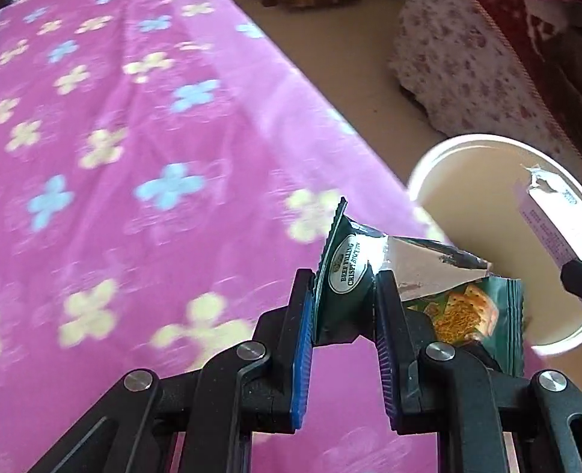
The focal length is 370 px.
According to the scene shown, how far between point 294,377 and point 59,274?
18.6 centimetres

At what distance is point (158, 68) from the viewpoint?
29.6cm

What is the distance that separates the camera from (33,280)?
7.50 inches

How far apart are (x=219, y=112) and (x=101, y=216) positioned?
11.8 cm

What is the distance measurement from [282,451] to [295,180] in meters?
0.161

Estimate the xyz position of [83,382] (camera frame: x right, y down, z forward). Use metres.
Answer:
(-0.112, 0.080, 0.165)

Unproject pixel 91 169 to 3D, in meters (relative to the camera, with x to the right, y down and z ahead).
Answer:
(-0.144, -0.043, 0.235)

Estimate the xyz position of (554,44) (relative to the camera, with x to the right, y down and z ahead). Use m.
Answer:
(0.427, -0.310, 0.432)

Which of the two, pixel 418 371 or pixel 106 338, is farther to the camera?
pixel 106 338

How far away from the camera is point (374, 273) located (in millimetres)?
117

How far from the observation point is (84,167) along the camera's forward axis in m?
0.236

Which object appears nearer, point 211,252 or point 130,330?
point 130,330

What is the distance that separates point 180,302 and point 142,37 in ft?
0.951

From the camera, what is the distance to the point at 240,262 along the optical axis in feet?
0.673

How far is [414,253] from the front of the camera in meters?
0.126

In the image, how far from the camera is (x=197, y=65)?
0.299 metres

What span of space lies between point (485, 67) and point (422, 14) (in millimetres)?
232

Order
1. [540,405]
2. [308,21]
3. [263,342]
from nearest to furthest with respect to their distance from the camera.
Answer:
[540,405], [263,342], [308,21]

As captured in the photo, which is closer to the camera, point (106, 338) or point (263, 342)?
point (263, 342)

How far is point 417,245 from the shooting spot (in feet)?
0.420

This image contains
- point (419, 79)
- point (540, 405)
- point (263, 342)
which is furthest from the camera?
point (419, 79)

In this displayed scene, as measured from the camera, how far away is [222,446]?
5.5 cm

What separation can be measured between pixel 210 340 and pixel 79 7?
0.480 m
